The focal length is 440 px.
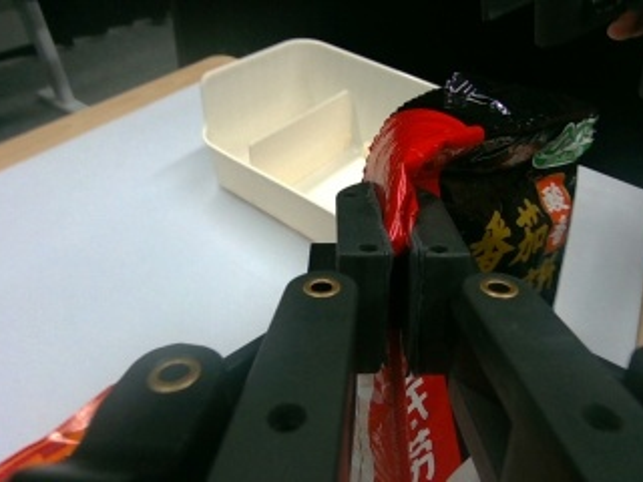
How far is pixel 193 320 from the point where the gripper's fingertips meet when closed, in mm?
217

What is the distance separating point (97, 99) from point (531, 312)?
2.026 metres

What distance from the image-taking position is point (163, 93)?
0.530 metres

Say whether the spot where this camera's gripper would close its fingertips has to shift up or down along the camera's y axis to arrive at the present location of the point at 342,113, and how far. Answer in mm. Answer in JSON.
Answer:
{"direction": "up", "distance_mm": 113}

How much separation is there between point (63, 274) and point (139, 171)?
12.4 cm

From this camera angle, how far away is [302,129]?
1.228ft

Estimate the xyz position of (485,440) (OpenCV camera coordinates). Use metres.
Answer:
(0.026, 0.032, 0.067)

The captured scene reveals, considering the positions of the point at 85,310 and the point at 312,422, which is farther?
the point at 85,310

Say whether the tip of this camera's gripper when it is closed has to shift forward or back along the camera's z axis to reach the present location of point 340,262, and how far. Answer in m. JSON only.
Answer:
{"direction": "back", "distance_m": 0.024}

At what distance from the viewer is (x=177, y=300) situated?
30.4 cm

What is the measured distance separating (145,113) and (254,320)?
0.303 meters

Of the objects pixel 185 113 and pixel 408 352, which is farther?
pixel 185 113

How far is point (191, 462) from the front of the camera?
51mm

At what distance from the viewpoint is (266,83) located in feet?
1.306

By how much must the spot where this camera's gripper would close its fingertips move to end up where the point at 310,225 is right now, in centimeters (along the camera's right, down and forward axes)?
(-2.1, -0.7, 21.9)

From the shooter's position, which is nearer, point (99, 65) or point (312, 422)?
point (312, 422)

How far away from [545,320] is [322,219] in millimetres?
248

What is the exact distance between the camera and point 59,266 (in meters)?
0.323

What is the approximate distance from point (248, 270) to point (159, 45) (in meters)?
2.252

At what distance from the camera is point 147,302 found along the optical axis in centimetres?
30.3

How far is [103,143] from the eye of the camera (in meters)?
0.437

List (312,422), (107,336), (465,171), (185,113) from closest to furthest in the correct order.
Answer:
1. (312,422)
2. (465,171)
3. (107,336)
4. (185,113)

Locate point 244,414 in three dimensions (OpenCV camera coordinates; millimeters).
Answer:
(-9, 20, 51)

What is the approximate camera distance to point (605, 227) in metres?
0.374

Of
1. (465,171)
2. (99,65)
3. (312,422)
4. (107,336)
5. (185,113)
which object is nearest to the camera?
(312,422)

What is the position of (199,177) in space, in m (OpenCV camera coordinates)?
(-0.109, -0.057, 0.403)
